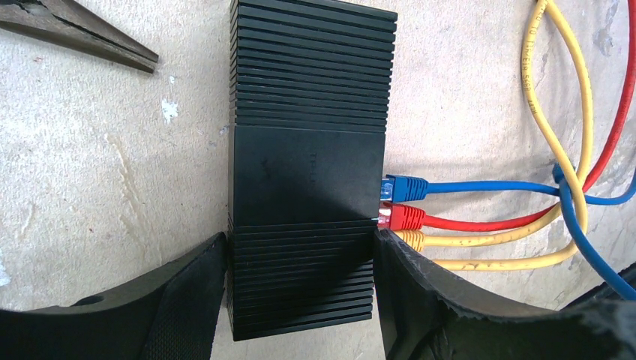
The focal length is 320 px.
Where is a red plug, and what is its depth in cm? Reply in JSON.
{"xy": [400, 217], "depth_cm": 16.3}
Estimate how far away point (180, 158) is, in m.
0.137
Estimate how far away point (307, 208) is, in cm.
13.3
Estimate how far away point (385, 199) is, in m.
0.160
